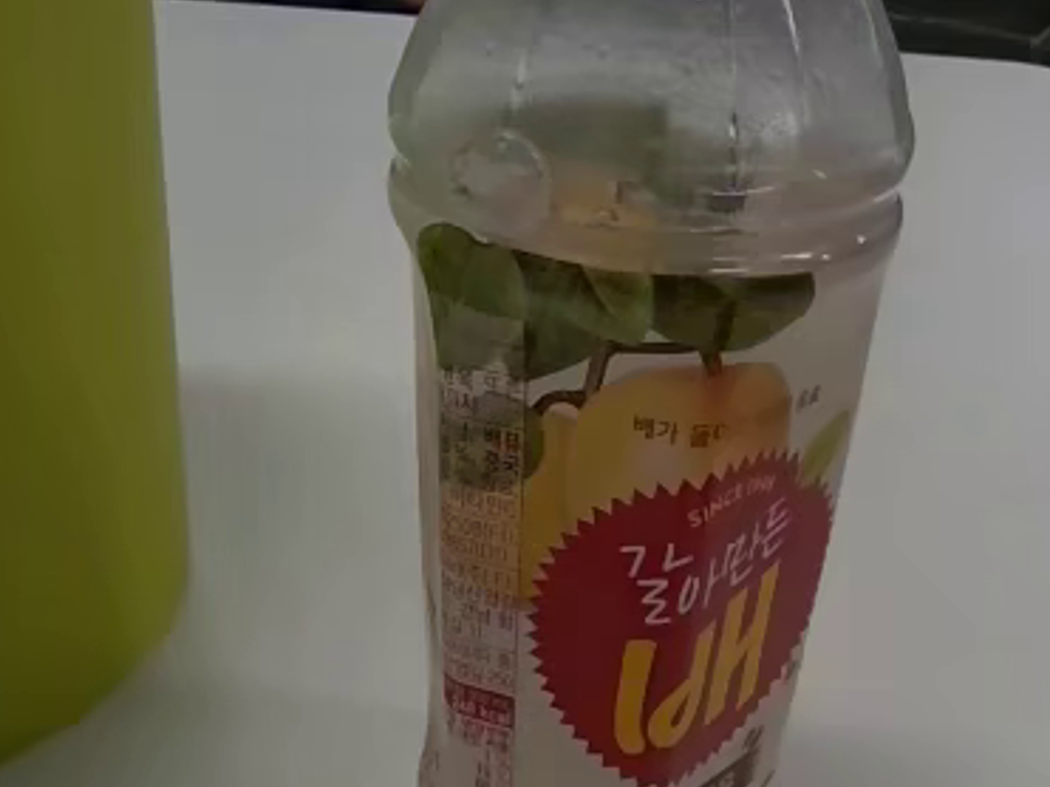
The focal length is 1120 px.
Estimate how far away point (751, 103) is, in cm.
11.8
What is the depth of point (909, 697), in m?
0.27
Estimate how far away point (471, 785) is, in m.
0.18
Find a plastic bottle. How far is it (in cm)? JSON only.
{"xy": [646, 315], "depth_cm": 12.6}
